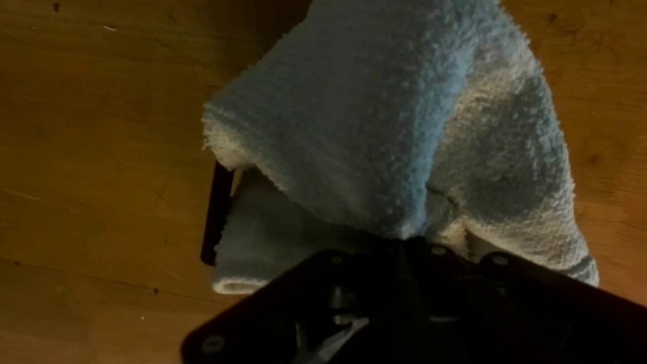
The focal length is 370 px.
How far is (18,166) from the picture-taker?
32.0 centimetres

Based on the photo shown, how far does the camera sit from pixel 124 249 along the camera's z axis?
1.091ft

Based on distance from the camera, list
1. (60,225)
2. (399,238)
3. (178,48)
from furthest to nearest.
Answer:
(60,225) > (178,48) > (399,238)

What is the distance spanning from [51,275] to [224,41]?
0.896 feet

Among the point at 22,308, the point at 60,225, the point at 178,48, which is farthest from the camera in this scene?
the point at 22,308

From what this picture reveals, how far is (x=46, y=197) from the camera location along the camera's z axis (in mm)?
326

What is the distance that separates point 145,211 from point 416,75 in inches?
10.81

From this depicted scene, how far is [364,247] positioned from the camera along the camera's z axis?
14.1 centimetres

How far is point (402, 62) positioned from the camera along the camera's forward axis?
0.422 feet

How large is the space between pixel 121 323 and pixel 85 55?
24.3 centimetres

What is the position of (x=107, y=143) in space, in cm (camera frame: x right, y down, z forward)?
(-18.0, -3.3, 30.7)

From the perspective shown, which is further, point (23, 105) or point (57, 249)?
point (57, 249)

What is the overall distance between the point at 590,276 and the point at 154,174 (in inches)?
11.90

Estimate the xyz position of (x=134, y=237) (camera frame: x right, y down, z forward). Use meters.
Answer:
(-0.168, 0.048, 0.328)

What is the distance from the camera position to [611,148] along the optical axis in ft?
0.89

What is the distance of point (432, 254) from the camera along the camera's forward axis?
12.6cm

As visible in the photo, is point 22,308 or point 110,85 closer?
point 110,85

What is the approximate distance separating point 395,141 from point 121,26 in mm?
256

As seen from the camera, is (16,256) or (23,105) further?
(16,256)

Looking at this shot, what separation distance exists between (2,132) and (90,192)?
0.09 metres

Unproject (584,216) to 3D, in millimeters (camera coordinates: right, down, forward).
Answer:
(199, 25, 286)

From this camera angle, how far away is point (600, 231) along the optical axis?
288 millimetres

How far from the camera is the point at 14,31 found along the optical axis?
0.29 m
